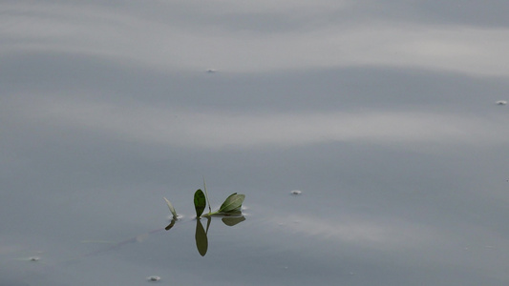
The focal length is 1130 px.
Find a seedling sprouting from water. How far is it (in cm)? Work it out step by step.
Location: (201, 206)
Edges: (166, 230), (244, 197)
Apparent size = sqrt((244 - 166)**2 + (230 - 197)**2) = 85 px
Actual size ~ 12.0 cm
Depth = focal length * actual size / apparent size = 1130 * 12.0 / 85 = 159.5 cm
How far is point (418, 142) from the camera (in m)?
1.798
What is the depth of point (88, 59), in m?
2.056
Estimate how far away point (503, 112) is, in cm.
188.6
